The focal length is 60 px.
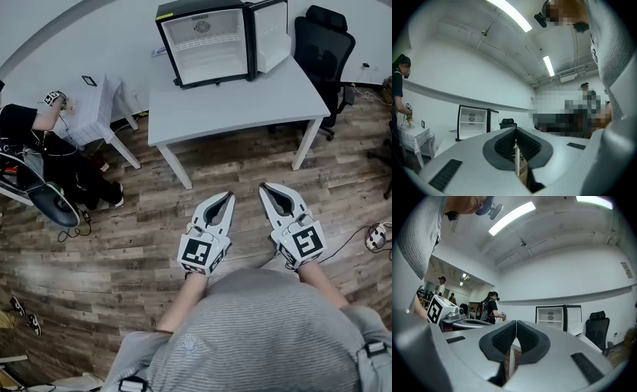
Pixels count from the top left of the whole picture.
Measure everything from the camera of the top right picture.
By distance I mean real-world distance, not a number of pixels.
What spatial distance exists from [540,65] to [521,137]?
3.201 meters

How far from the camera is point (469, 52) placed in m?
1.233

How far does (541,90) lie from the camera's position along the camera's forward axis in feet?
12.503

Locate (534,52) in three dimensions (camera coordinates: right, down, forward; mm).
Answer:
(807, -1855, 1924)

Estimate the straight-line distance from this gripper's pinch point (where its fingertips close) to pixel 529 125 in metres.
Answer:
3.011

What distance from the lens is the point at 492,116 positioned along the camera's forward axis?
89.9 centimetres

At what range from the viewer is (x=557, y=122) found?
0.111 meters

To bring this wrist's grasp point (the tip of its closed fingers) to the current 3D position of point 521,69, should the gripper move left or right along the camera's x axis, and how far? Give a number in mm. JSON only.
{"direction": "right", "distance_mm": 311}

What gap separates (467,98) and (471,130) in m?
0.768

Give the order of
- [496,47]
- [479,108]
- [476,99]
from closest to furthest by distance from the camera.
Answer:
[479,108] → [476,99] → [496,47]

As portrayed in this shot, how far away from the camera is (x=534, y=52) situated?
6.314 feet

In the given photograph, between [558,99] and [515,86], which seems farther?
[558,99]

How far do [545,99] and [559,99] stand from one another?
0.852 m

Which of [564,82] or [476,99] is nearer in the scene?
[476,99]

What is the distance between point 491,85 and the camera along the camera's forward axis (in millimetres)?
1650

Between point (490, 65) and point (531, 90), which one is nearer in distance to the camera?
point (490, 65)

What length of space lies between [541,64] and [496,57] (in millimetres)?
2088

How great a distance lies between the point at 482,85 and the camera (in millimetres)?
1434

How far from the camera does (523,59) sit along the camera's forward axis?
7.384 feet

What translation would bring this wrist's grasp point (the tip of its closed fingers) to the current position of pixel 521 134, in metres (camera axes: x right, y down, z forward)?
(0.003, 0.009, -0.020)

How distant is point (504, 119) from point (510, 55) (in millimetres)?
2263

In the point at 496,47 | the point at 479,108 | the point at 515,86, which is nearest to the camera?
the point at 479,108

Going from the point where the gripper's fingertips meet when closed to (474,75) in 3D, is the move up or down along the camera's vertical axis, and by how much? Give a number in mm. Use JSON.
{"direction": "up", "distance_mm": 657}

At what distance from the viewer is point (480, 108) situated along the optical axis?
77.9cm

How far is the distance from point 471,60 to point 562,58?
3.664 m

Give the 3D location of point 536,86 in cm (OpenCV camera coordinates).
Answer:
(149.7, -77.6, 386.5)

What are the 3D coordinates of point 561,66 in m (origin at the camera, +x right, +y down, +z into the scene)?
(2.517, -1.704, 2.356)
